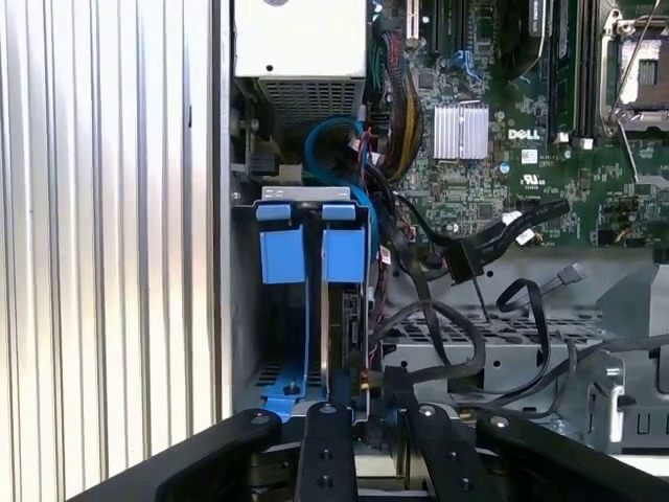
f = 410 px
From the lens, the disk located at (341,324) is about 21.5 cm away.
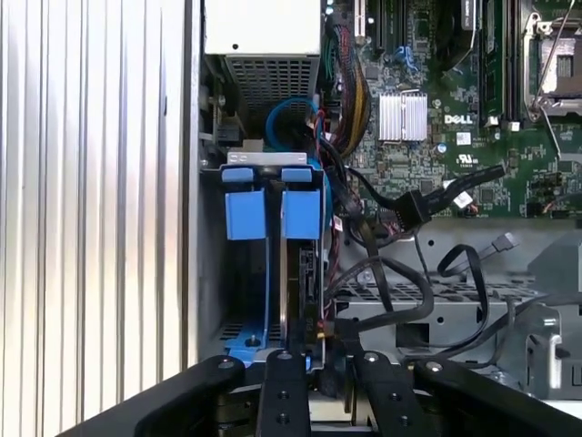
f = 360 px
From the lens, the spot at (317,99) is about 33.2 cm away.
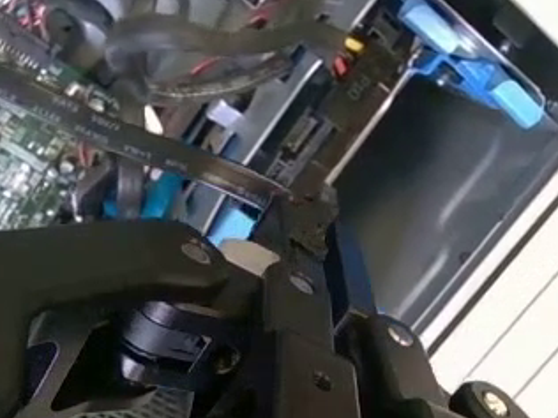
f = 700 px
From the lens, the spot at (288,117) is about 19.5 cm away.
